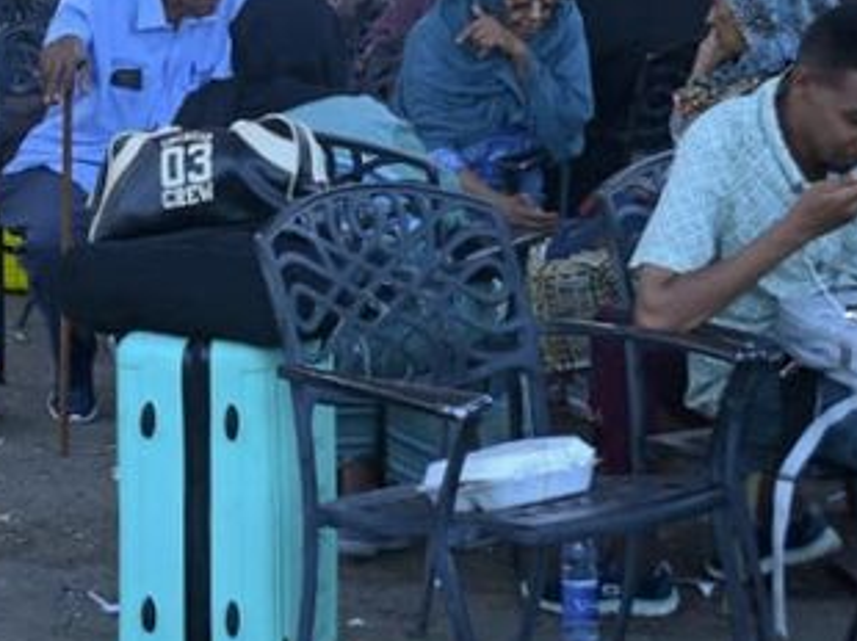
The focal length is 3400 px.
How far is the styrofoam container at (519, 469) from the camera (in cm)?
512.5
